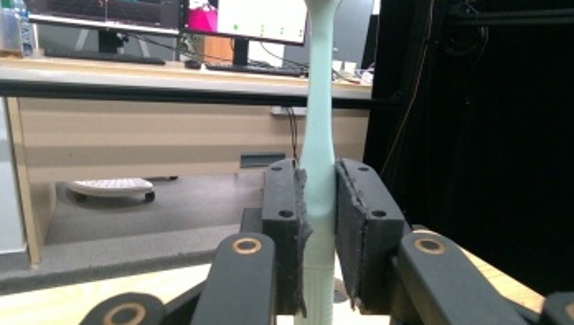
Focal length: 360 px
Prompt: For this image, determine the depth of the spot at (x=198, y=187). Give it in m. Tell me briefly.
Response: The spot at (x=198, y=187) sits 2.270m from the camera.

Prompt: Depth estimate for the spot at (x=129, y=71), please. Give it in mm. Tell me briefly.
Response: In this image, the depth of the spot at (x=129, y=71) is roughly 1257mm.

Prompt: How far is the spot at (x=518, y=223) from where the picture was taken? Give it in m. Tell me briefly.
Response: The spot at (x=518, y=223) lies at roughly 1.244m from the camera.

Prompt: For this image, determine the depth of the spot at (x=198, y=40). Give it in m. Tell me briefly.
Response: The spot at (x=198, y=40) appears at a camera distance of 1.838m.

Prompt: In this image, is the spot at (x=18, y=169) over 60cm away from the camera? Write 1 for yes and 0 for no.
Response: 1

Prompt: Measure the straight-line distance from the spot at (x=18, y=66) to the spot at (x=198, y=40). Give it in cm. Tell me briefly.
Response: The 3D distance between the spot at (x=18, y=66) and the spot at (x=198, y=40) comes to 90.0cm.

